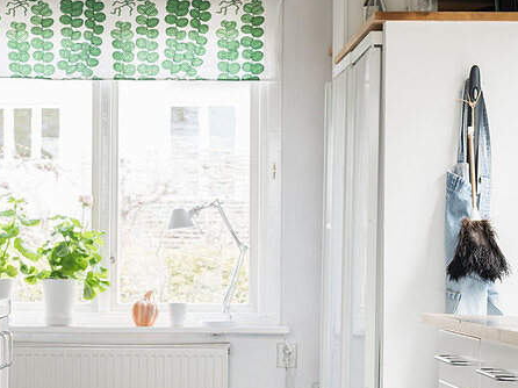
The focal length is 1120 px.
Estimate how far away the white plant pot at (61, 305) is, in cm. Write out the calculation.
Edge pixels: (59, 278), (59, 326)
Actual span ≈ 20.0 cm
Span in the image = 326 - 278 = 48 px
Distance = focal length × actual span / span in the image = 1120 × 20.0 / 48 = 466.7 cm
